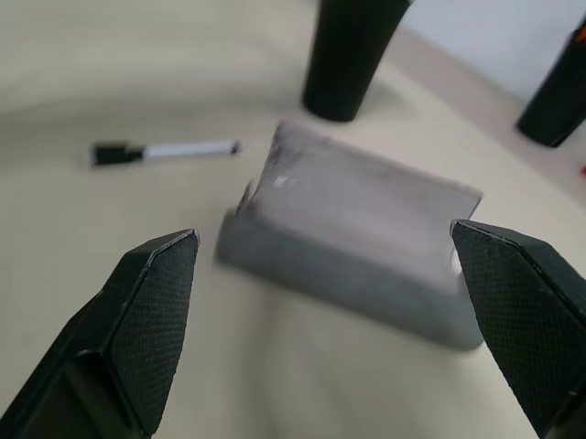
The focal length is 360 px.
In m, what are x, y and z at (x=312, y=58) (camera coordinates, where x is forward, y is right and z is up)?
(0.336, 0.022, 0.149)

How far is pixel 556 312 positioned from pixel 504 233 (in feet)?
0.075

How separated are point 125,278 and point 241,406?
0.345 ft

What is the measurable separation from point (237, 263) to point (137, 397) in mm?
134

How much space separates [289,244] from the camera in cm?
18.8

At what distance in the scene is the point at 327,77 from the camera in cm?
33.1

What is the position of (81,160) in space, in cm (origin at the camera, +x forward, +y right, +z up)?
(23.7, -13.6, 3.9)

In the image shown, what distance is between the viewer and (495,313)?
81mm

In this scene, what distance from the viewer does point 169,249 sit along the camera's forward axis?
0.263 ft

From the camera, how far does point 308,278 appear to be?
194 mm

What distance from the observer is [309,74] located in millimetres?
344

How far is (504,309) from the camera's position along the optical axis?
7.7cm

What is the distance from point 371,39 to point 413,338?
0.794ft

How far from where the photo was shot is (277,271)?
0.639 ft

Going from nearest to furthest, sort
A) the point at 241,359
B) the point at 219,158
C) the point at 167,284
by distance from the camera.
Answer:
the point at 167,284 → the point at 241,359 → the point at 219,158

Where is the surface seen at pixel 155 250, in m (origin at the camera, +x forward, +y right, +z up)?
(0.075, -0.028, -0.006)

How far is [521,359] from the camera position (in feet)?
0.235

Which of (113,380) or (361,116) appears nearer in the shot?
(113,380)

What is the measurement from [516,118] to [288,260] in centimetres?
46.3

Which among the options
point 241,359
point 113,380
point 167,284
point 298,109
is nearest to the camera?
point 113,380

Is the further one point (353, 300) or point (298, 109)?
point (298, 109)

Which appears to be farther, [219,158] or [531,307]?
[219,158]
